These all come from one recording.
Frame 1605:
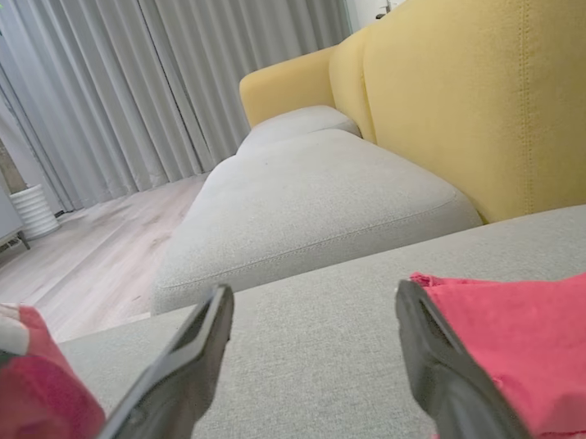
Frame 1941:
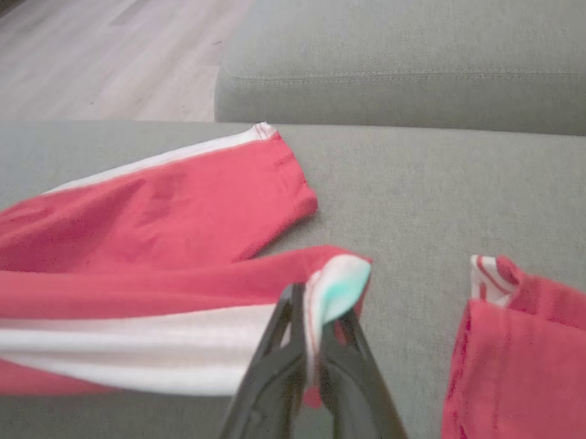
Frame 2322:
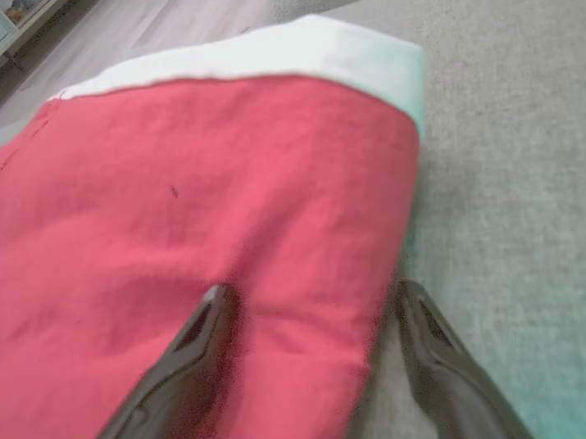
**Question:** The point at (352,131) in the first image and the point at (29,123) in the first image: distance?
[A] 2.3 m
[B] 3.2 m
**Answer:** [B]

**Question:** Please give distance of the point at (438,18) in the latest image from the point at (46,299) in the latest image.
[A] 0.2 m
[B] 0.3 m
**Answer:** [A]

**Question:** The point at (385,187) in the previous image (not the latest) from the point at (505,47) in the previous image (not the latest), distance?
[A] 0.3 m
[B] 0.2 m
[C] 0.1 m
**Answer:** [A]

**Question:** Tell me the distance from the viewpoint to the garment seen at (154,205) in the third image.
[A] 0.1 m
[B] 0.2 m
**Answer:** [A]

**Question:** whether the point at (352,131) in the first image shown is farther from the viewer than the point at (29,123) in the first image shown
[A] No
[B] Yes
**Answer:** [A]

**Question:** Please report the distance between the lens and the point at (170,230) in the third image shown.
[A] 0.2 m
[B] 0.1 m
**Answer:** [B]

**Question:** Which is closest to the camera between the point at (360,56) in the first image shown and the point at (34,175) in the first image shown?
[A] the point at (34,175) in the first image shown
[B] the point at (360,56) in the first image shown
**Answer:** [B]

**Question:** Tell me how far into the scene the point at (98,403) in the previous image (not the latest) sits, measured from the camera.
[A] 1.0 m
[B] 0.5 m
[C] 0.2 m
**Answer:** [C]

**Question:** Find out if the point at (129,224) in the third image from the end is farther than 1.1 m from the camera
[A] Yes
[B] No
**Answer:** [A]

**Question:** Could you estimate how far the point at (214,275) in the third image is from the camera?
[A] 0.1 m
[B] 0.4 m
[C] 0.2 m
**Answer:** [A]

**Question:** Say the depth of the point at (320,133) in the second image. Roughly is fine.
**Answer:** 0.4 m.

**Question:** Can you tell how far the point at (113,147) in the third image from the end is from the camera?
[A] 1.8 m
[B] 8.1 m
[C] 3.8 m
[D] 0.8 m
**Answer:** [C]

